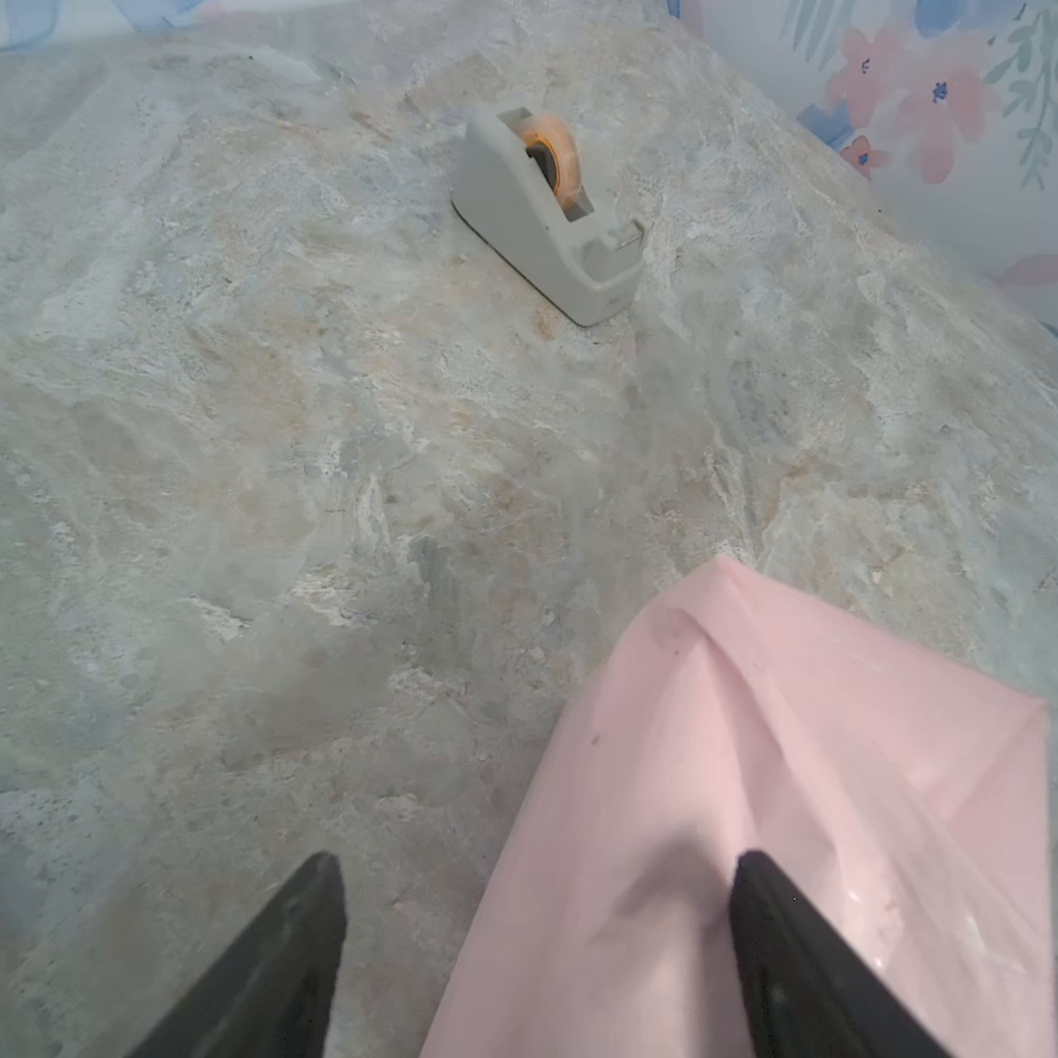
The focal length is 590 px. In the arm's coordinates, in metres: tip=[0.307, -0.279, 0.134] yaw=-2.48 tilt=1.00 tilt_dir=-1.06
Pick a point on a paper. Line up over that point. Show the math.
Paper: pixel (764, 733)
Spot straight below the gripper: (455, 895)
Error right in the image: about 0.041 m
Error up in the image: about 0.023 m
Image right, in the arm's axes = (cos(yaw), sin(yaw)) = (cos(-2.48), sin(-2.48)) = (-0.789, -0.614)
Image up, in the arm's axes = (-sin(yaw), cos(yaw)) = (0.614, -0.789)
Move = error right * image right + error up * image up = 0.041 * (-0.789, -0.614) + 0.023 * (0.614, -0.789) = (-0.018, -0.043) m
Target = tip + move = (0.307, -0.279) + (-0.018, -0.043) = (0.289, -0.322) m
Length of the move = sqrt((-0.018)^2 + (-0.043)^2) = 0.047 m
Lined up before the move (within 0.02 m)? 0.047 >= 0.02, so no
